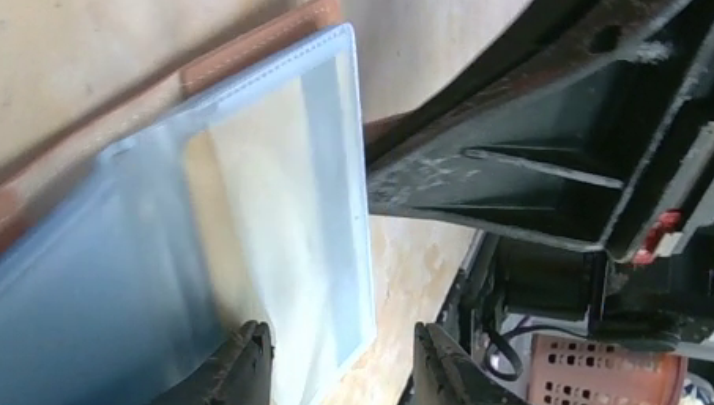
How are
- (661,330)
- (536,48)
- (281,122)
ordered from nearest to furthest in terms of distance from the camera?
(281,122)
(536,48)
(661,330)

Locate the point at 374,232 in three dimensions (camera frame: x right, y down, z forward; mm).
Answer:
(6, 11, 252)

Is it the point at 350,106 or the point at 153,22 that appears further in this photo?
the point at 350,106

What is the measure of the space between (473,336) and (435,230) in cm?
10.7

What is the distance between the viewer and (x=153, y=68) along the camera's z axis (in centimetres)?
12.3

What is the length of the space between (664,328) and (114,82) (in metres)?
0.400

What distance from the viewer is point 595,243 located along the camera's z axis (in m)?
0.211

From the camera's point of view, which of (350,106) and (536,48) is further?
(536,48)

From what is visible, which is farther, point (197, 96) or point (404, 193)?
point (404, 193)

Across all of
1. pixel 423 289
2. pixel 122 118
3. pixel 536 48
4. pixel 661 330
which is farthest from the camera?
pixel 661 330

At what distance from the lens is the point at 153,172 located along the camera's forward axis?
4.52 inches

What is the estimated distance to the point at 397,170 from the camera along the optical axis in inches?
7.62

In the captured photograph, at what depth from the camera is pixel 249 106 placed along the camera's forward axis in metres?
0.137

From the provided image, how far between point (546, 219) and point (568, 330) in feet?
1.106

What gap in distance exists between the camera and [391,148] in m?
0.197

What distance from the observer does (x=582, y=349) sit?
2.868 feet

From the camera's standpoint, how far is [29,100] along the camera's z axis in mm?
97

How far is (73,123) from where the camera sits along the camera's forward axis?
0.105 m

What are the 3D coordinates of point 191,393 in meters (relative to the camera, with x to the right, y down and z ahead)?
(-0.025, 0.029, 0.100)

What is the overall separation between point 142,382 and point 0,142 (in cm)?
4.7

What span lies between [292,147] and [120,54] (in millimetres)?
48

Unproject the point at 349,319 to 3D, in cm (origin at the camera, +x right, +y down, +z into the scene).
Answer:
(-0.2, 3.4, 19.5)

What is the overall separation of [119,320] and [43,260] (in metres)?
0.020
